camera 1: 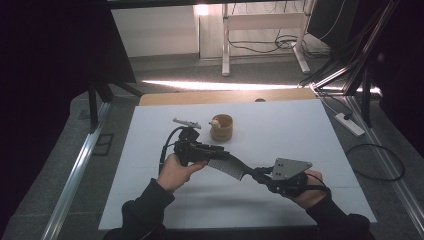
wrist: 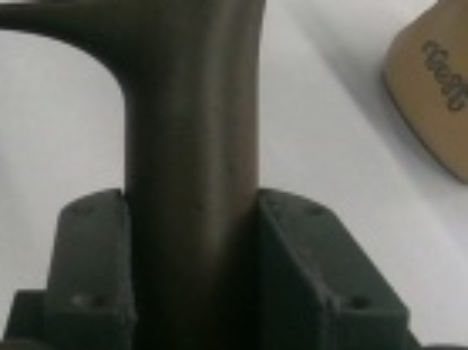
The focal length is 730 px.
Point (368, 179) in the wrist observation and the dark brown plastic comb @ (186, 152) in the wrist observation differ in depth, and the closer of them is the dark brown plastic comb @ (186, 152) in the wrist observation.
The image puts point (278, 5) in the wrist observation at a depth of 14.1 inches.
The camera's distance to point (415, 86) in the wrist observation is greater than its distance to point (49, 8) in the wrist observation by 9.2 inches.
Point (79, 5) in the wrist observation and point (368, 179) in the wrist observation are 9.1 inches apart.
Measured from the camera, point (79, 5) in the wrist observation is 3.5 inches away.
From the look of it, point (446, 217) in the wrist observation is 12.2 inches from the camera.
